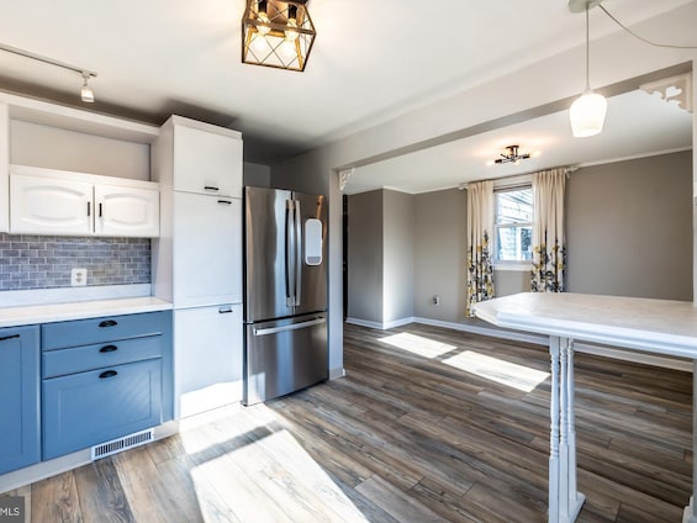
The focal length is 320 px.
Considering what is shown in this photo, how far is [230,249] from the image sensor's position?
2.50 metres

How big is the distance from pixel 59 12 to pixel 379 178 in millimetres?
3786

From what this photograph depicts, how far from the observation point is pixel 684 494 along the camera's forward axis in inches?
70.0

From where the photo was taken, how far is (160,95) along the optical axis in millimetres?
2206

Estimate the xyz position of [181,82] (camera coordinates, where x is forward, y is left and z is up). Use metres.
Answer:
(2.04, 1.08, 1.16)

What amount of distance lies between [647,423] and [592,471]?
38.1 inches

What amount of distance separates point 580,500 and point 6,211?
11.6 feet

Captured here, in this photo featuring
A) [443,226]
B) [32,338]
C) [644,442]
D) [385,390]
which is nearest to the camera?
[32,338]

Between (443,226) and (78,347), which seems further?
(443,226)

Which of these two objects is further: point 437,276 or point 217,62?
point 437,276

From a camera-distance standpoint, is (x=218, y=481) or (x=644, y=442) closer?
(x=218, y=481)

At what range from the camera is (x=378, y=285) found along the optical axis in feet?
17.9

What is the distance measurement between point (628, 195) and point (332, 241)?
3.56m

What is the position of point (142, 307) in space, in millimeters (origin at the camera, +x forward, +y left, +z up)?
(2082, 1367, -306)

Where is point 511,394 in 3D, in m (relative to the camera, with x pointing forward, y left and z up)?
(2.97, -1.45, -1.19)

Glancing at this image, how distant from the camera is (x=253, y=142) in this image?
3.16 metres

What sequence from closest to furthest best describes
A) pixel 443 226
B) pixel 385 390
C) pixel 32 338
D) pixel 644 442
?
pixel 32 338 → pixel 644 442 → pixel 385 390 → pixel 443 226

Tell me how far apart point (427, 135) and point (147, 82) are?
1.92 meters

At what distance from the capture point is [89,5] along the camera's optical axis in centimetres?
139

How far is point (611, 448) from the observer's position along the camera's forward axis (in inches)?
86.0

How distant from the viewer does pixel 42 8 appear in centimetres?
139

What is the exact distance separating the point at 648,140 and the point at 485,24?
2874 mm

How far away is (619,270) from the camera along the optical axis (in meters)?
4.03
